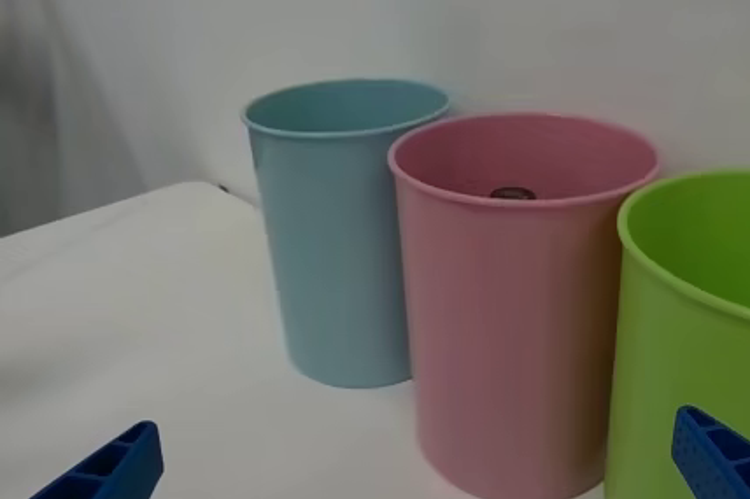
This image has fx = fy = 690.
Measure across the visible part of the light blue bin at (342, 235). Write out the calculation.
Real size ≈ 26.5 cm
Edges: (346, 81), (346, 387)
Size in the image = 387 - 81 = 306 px
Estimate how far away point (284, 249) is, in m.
0.533
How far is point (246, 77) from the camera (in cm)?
82.2
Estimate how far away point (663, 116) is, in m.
0.448
